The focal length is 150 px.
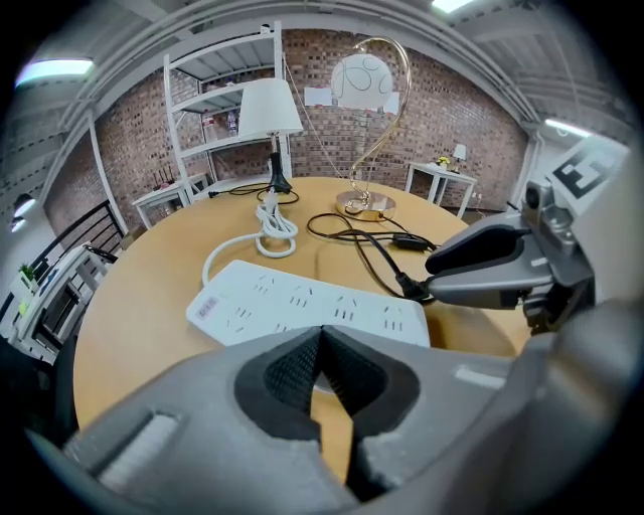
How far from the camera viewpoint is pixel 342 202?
0.336 metres

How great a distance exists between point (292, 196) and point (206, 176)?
73.60 inches

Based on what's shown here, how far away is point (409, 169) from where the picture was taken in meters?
1.866

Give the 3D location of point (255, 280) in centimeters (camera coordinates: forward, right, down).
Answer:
(15.4, -7.1, 2.8)

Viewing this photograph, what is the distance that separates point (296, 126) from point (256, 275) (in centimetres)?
46.3

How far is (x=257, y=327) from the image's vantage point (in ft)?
0.375

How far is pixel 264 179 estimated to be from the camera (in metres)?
1.290

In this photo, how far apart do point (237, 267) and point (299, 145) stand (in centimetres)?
188.7

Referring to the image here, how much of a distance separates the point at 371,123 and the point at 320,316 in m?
2.199

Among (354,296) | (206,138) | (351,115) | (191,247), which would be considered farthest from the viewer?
(351,115)

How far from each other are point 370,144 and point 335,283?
6.917 ft

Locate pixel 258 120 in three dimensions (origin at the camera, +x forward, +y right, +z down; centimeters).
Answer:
(32.0, -17.5, -37.1)

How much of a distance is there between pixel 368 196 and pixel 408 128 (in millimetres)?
2177

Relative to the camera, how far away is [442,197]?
208.6 cm

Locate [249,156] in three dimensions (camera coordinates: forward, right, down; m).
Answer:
(1.489, -0.843, -1.138)

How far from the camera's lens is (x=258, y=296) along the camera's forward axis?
0.138 metres

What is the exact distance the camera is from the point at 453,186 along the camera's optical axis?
1982 millimetres

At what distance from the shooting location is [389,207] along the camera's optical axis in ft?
1.036

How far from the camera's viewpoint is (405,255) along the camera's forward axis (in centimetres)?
22.2

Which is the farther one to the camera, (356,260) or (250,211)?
(250,211)

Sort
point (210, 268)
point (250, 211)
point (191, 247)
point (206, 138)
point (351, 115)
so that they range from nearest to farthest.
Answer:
1. point (210, 268)
2. point (191, 247)
3. point (250, 211)
4. point (206, 138)
5. point (351, 115)

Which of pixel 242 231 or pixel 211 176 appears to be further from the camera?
pixel 211 176

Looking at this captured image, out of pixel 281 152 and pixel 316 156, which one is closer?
pixel 281 152
